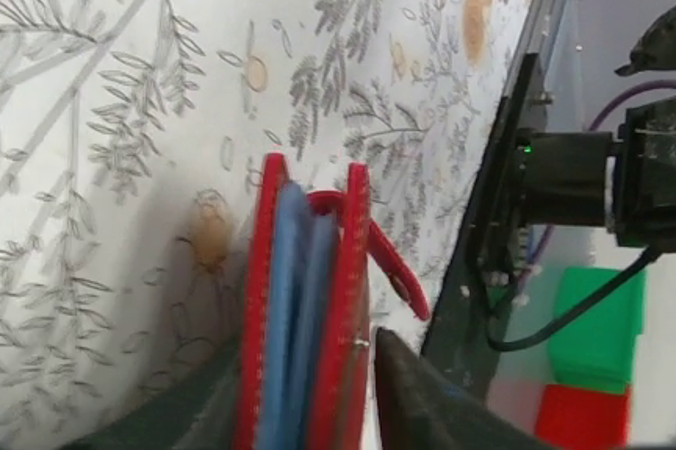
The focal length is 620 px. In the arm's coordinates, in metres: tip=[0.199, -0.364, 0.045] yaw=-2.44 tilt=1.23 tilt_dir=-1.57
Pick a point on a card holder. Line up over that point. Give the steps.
Card holder: pixel (304, 344)
Where the gripper would land: (222, 328)
Offset right in the picture ≈ -0.032 m (measured in the arm's xy plane; from this camera angle, the point appears right of the landing spot)
Offset up in the picture ≈ 0.006 m (measured in the arm's xy plane; from this camera angle, the point appears below the landing spot)
Picture right, in the arm's axes = (cos(yaw), sin(yaw)) = (cos(-2.44), sin(-2.44)) = (-0.764, -0.645)
Picture up, in the arm's axes = (-sin(yaw), cos(yaw)) = (0.645, -0.764)
Move = offset right * picture right + offset up * picture up = -0.032 * (-0.764, -0.645) + 0.006 * (0.645, -0.764) = (0.028, 0.016) m
New position = tip + move = (0.199, -0.364) + (0.028, 0.016) = (0.227, -0.348) m
Distance to move = sqrt(0.028^2 + 0.016^2) = 0.032 m
Lined up to begin with (within 0.02 m)? 0.032 >= 0.02, so no
